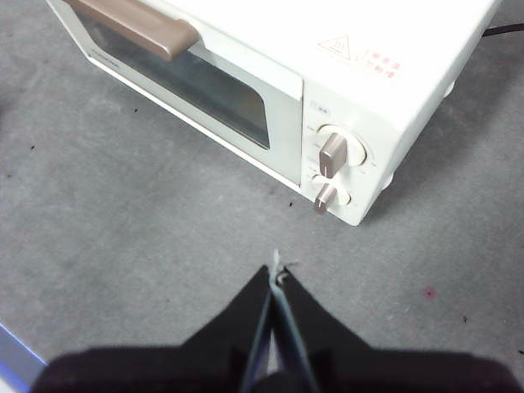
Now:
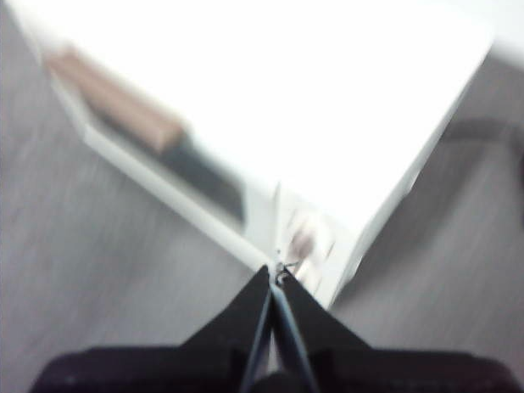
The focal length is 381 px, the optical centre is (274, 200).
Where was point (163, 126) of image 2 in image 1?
[168, 22]
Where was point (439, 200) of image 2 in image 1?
[480, 105]
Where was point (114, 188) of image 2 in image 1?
[128, 114]
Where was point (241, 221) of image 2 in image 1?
[263, 136]
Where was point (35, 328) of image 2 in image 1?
[66, 257]
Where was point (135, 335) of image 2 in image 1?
[165, 259]
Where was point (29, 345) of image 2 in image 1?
[62, 273]
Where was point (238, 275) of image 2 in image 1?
[264, 196]
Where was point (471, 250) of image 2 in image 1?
[515, 157]
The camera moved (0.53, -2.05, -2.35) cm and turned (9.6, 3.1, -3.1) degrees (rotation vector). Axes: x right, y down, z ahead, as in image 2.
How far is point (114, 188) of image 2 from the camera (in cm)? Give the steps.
Same point in image 1: (128, 114)
Lens distortion: small
Corrected for the turn = (128, 114) rotated by (-9.6, -3.1, 3.1) degrees = (111, 170)
Shift in y = 170 - 188 = -18 px
Pixels from centre = 170 - 200 = -30 px
Depth = (focal length × move down - pixels from centre × move ahead) / shift = (381 × (-2.05) - (-30) × (-2.35)) / (-18) = (-781.05 - 70.5) / (-18) = -851.55 / (-18) = 47.3 cm
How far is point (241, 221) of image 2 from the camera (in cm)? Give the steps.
Same point in image 1: (263, 136)
Lens distortion: small
Corrected for the turn = (263, 136) rotated by (-9.6, -3.1, 3.1) degrees = (244, 199)
Shift in y = 199 - 221 = -22 px
Pixels from centre = 199 - 200 = -1 px
Depth = (focal length × move down - pixels from centre × move ahead) / shift = (381 × (-2.05) - (-1) × (-2.35)) / (-22) = (-781.05 - 2.35) / (-22) = -783.4 / (-22) = 35.6 cm
